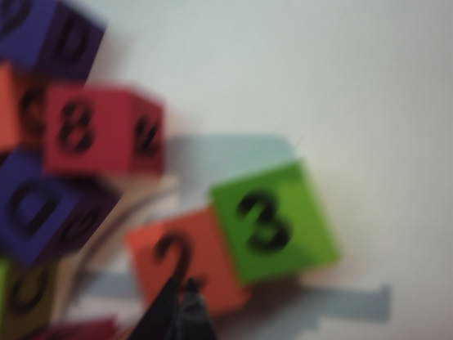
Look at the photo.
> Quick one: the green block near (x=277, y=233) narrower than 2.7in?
yes
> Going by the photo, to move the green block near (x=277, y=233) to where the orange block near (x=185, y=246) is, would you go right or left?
left
